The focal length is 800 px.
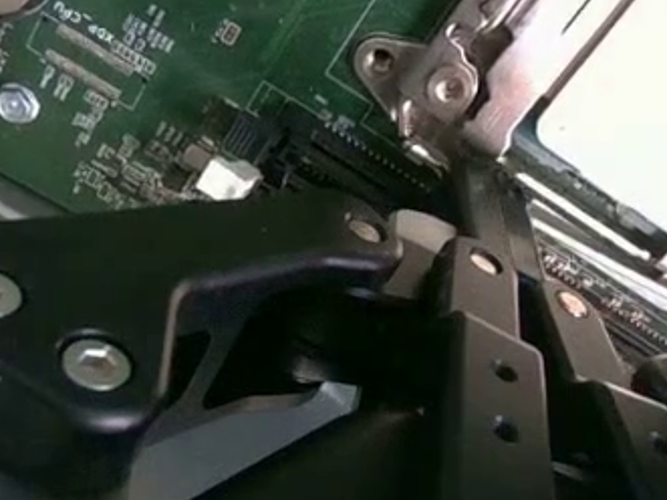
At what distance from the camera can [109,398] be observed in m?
0.07

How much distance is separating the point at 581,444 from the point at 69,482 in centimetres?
5.8

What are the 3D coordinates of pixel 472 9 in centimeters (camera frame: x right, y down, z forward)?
(2.4, -4.2, 13.6)

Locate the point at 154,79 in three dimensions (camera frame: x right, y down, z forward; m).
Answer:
(-0.034, -0.032, 0.156)

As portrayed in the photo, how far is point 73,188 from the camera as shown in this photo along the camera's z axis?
170 mm

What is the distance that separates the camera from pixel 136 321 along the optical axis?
0.08 m

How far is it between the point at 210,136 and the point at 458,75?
0.167ft

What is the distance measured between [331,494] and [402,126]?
0.291 ft

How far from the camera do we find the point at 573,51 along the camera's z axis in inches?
5.39

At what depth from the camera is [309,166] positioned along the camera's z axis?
15.3cm

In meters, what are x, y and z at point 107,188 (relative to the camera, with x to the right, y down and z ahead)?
(-0.046, -0.013, 0.169)

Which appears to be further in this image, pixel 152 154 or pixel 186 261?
pixel 152 154

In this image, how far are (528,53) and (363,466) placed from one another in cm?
8.6

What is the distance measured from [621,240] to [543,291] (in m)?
0.04

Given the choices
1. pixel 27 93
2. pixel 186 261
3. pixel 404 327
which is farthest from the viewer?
pixel 27 93

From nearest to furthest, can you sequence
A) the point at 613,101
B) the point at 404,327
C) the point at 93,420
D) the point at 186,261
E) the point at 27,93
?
the point at 93,420 < the point at 186,261 < the point at 404,327 < the point at 613,101 < the point at 27,93

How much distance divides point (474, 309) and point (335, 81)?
6.4 cm

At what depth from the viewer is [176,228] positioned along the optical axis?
94 millimetres

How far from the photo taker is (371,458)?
0.08 metres

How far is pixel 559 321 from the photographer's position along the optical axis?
0.378 feet

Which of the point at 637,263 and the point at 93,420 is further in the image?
the point at 637,263

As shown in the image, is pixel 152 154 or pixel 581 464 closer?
pixel 581 464

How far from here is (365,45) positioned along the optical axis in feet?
0.48
